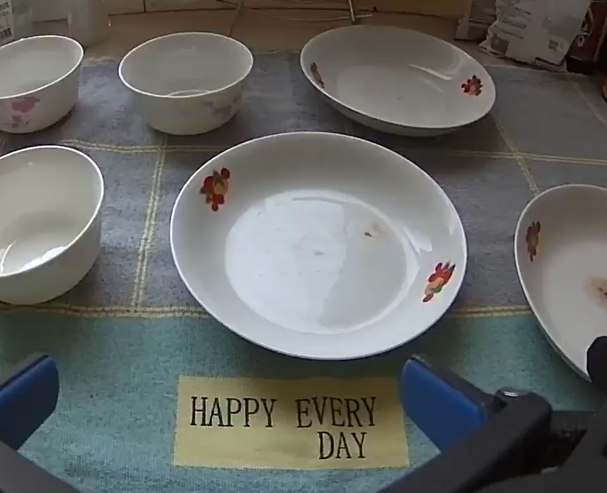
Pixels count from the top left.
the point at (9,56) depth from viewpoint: 0.413 m.
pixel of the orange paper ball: Can't see any orange paper ball.
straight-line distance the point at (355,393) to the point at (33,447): 0.174 m.
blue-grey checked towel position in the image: (124,361)
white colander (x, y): Not found.
